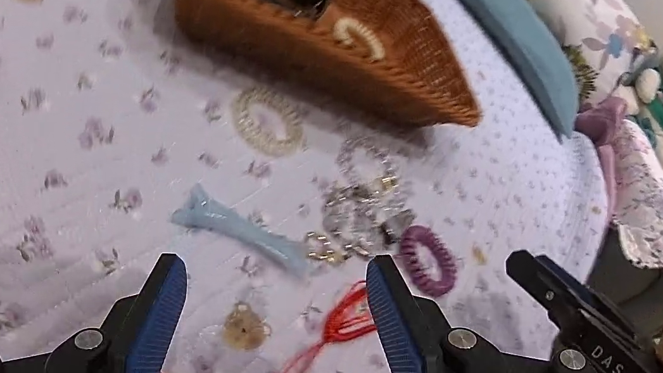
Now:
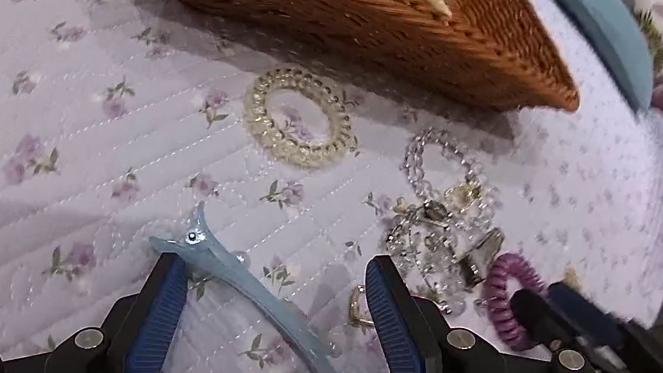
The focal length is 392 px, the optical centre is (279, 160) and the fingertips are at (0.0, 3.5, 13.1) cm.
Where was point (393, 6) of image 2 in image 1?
[334, 51]
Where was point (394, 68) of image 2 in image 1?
[335, 91]
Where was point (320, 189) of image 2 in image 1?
[281, 169]
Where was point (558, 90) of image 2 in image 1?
[460, 110]
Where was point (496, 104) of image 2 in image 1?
[413, 120]
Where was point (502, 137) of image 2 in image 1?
[417, 145]
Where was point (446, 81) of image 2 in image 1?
[373, 102]
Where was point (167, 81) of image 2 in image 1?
[180, 90]
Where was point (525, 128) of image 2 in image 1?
[439, 141]
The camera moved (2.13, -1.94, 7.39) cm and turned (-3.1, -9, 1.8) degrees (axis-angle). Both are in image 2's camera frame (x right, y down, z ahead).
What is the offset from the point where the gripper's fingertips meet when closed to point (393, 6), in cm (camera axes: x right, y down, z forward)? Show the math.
Same point in image 1: (334, 51)
Lens distortion: too large to triangulate
Depth ≈ 14.8 cm
Right of the camera ≈ 4.7 cm
Down from the camera ≈ -6.3 cm
From the fingertips = (right, down, depth) − fingertips = (4.7, -6.3, 14.8) − (0.0, 3.5, 13.1) = (4.7, -9.8, 1.7) cm
Between the fingers? no
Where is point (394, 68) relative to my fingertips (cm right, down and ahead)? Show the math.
Same point in image 1: (335, 91)
Lens distortion: small
Without the rotation = (335, 91) rotated by (3.1, 9, -1.8) degrees = (398, 63)
Parallax in y = 63 − 68 = -5 px, too small to triangulate
Depth ≈ 21.7 cm
Right of the camera ≈ 6.7 cm
Down from the camera ≈ -5.4 cm
From the fingertips = (right, down, depth) − fingertips = (6.7, -5.4, 21.7) − (0.0, 3.5, 13.1) = (6.7, -8.9, 8.6) cm
Between the fingers? no
